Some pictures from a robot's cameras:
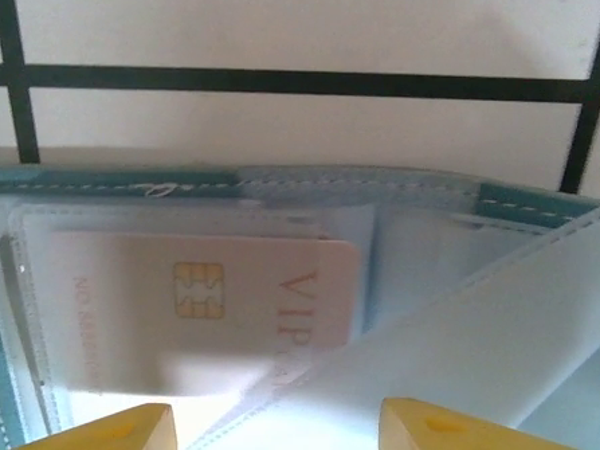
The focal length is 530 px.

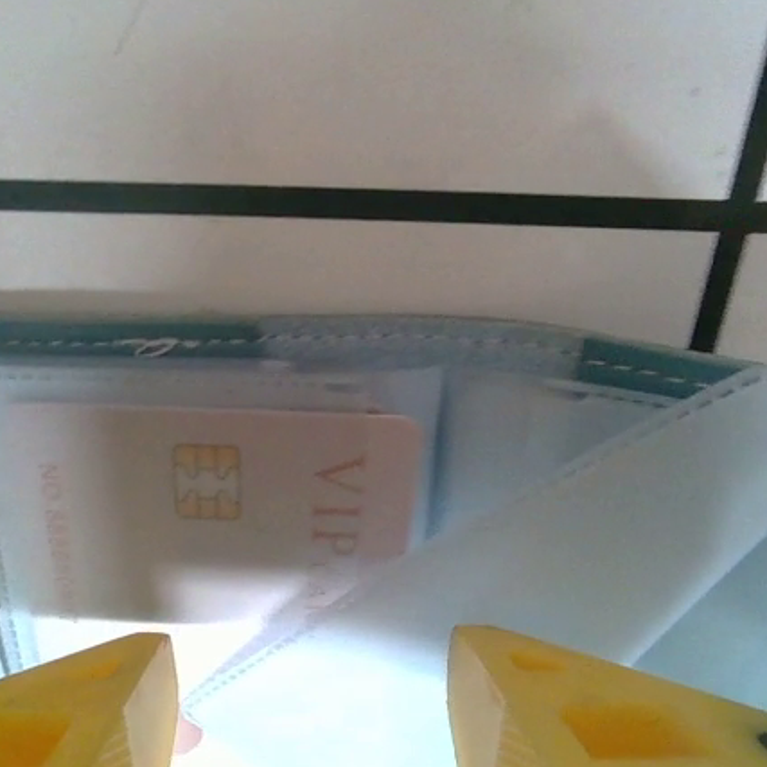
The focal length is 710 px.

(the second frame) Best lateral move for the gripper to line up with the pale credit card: left.
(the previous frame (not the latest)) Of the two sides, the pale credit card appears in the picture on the left.
